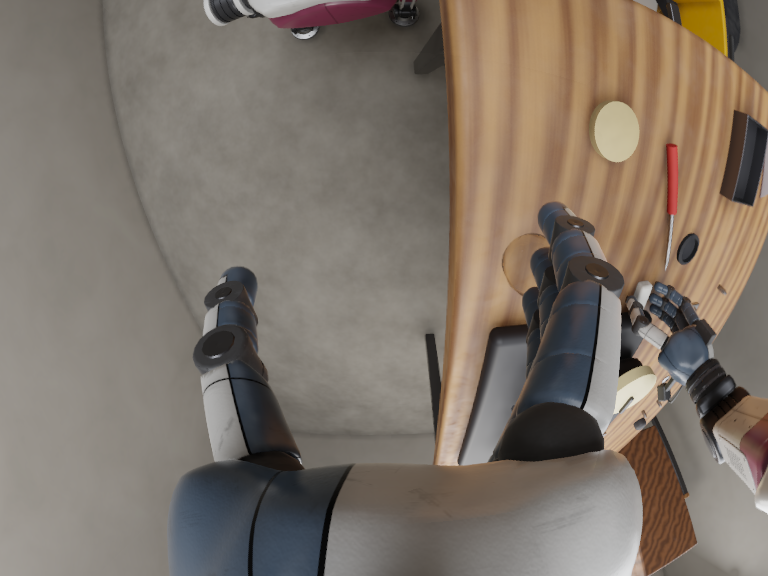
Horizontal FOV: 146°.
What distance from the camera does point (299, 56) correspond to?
0.767m

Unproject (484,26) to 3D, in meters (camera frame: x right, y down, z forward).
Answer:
(0.089, -0.232, 0.185)

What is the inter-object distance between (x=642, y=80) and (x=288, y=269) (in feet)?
4.287

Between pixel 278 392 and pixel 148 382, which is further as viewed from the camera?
pixel 278 392

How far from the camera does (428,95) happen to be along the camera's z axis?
0.852m

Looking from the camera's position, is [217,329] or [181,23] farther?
[181,23]

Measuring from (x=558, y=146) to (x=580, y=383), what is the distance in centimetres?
29.8

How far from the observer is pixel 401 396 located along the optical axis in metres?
1.828

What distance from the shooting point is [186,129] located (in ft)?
2.913

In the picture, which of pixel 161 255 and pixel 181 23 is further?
pixel 161 255

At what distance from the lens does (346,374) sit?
1.701 meters

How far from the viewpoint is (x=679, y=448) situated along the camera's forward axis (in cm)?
106.7

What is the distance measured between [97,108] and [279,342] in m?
1.504

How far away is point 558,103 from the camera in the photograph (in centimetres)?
22.1

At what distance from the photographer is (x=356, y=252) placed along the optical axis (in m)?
1.221

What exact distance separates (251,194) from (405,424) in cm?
182.5

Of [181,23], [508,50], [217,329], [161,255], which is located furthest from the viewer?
[161,255]

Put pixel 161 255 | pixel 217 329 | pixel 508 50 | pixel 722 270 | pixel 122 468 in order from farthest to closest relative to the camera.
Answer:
pixel 161 255 → pixel 122 468 → pixel 722 270 → pixel 508 50 → pixel 217 329

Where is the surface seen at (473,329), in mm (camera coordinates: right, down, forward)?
(122, 57, 396)

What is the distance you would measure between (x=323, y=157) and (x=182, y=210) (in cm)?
69.6

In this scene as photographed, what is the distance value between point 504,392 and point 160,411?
149.6 centimetres

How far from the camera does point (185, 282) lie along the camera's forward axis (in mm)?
1330

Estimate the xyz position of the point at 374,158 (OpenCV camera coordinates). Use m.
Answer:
(-0.033, -0.456, 0.992)
